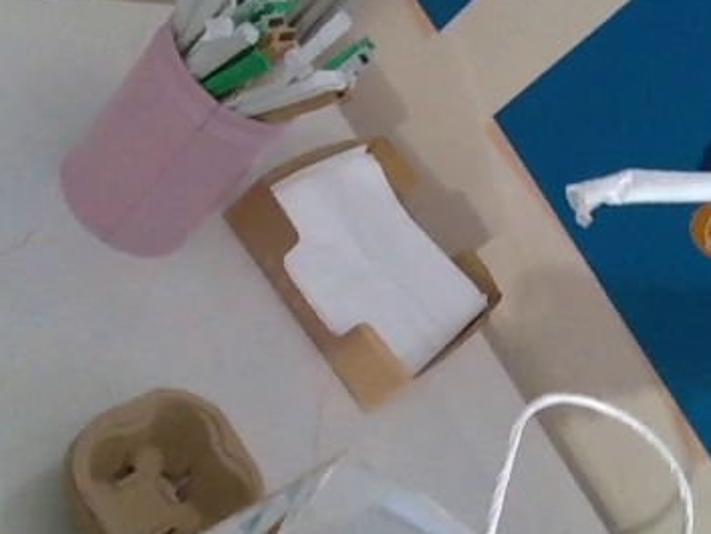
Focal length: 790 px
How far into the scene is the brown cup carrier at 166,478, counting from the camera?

49.2 centimetres

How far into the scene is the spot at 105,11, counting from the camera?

71.6 centimetres

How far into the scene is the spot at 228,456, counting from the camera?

48.2 centimetres

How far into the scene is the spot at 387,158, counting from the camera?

81.3 centimetres

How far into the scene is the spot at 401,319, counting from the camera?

71.7 centimetres

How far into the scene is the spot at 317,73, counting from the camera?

46.9 centimetres

